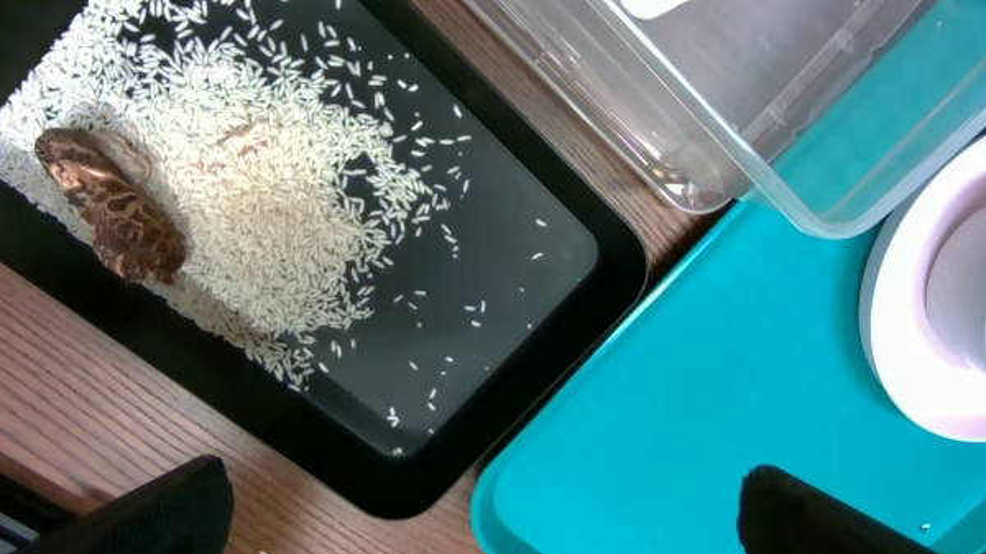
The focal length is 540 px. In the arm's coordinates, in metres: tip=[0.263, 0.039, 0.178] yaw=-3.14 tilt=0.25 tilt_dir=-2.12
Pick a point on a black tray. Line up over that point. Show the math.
Black tray: at (390, 467)
Going straight down, the gripper lands at: (439, 275)
Gap right in the picture ≈ -0.028 m
Gap up in the picture ≈ -0.108 m
Picture right, in the arm's axes = (cos(yaw), sin(yaw)) = (cos(-3.14), sin(-3.14)) = (-1.000, -0.002)
Picture up, in the arm's axes = (-sin(yaw), cos(yaw)) = (0.002, -1.000)
Move = gap right · picture right + gap up · picture up = -0.028 · (-1.000, -0.002) + (-0.108) · (0.002, -1.000) = (0.028, 0.108) m
New position = tip + move = (0.263, 0.039) + (0.028, 0.108) = (0.291, 0.147) m
Length of the move = √(0.028² + 0.108²) = 0.112 m
Lined up already (within 0.02 m)? 0.112 ≥ 0.02, so no
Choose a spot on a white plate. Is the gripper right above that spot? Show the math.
White plate: at (944, 393)
Going straight down, the gripper lands at: (439, 275)
Gap right in the picture ≈ 0.303 m
Gap up in the picture ≈ -0.076 m
Picture right, in the arm's axes = (cos(yaw), sin(yaw)) = (cos(-3.14), sin(-3.14)) = (-1.000, -0.002)
Picture up, in the arm's axes = (-sin(yaw), cos(yaw)) = (0.002, -1.000)
Move = gap right · picture right + gap up · picture up = 0.303 · (-1.000, -0.002) + (-0.076) · (0.002, -1.000) = (-0.303, 0.075) m
New position = tip + move = (0.263, 0.039) + (-0.303, 0.075) = (-0.040, 0.114) m
Length of the move = √((-0.303)² + 0.075²) = 0.312 m
Lined up (within 0.02 m)? 0.312 ≥ 0.02, so no
